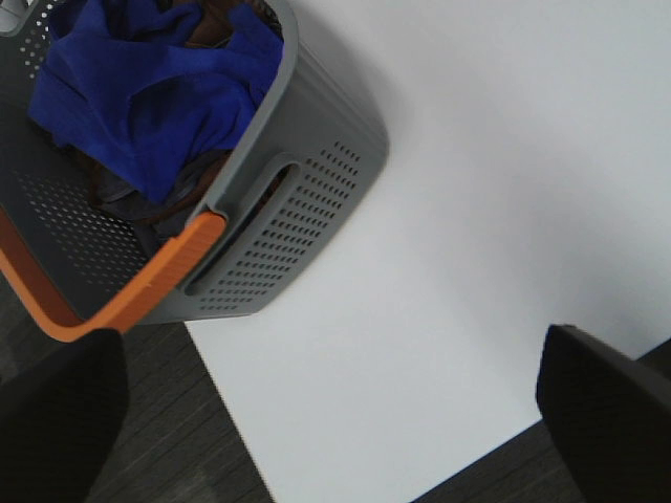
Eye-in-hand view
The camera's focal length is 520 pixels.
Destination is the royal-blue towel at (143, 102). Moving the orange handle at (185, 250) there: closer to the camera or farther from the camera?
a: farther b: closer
a: farther
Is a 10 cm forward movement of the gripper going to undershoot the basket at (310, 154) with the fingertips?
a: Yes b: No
a: Yes
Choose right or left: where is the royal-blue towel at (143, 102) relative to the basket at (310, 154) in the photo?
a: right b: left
b: left
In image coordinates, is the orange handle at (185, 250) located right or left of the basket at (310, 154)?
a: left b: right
a: left
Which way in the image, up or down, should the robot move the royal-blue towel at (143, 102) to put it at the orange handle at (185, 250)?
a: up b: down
b: down
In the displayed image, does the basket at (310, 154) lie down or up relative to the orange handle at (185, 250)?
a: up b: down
a: up
